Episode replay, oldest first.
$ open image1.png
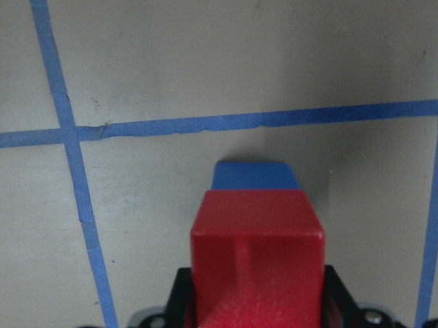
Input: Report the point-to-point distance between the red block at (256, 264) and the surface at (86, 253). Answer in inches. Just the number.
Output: 6.4
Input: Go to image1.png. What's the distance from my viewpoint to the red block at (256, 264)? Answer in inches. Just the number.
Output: 5.5
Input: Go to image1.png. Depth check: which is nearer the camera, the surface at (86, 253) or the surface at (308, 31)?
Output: surface at (308, 31)
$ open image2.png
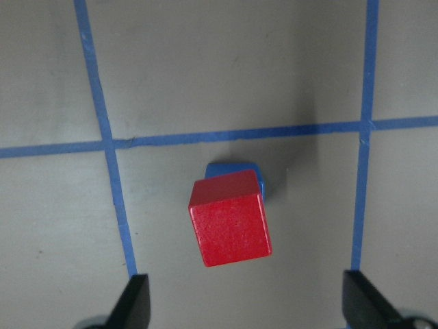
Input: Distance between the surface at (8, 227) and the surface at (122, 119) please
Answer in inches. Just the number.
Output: 6.7
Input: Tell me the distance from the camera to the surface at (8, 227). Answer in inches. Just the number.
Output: 12.8
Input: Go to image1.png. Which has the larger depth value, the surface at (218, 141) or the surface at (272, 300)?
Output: surface at (218, 141)
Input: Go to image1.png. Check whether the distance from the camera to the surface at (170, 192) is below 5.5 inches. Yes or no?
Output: No
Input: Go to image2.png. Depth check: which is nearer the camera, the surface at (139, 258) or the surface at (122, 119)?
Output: surface at (122, 119)
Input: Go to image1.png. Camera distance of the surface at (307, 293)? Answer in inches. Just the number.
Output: 5.5
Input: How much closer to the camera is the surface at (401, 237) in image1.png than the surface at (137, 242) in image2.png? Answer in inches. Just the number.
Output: 3.4
